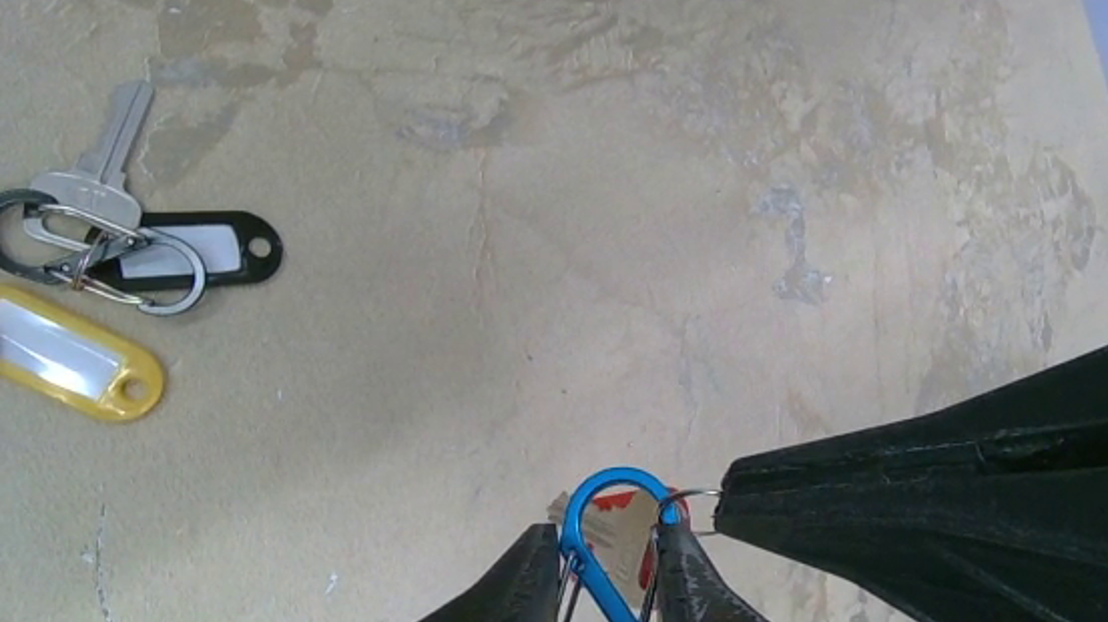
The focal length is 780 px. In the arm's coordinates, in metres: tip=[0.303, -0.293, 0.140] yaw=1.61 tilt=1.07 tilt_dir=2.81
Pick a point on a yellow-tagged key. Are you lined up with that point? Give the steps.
Yellow-tagged key: at (61, 354)
Where the gripper would land if lowered vertically: (412, 528)
Gap right in the image ≈ -0.095 m
Gap up in the image ≈ 0.046 m
Image right, in the arm's axes = (cos(yaw), sin(yaw)) = (cos(1.61), sin(1.61)) = (-0.039, 0.999)
Image up, in the arm's axes = (-sin(yaw), cos(yaw)) = (-0.999, -0.039)
Move = gap right * image right + gap up * image up = -0.095 * (-0.039, 0.999) + 0.046 * (-0.999, -0.039) = (-0.042, -0.097) m
Target = tip + move = (0.303, -0.293) + (-0.042, -0.097) = (0.261, -0.390) m
Length of the move = sqrt((-0.042)^2 + (-0.097)^2) = 0.106 m
Lined up (within 0.02 m)? 0.106 >= 0.02, so no
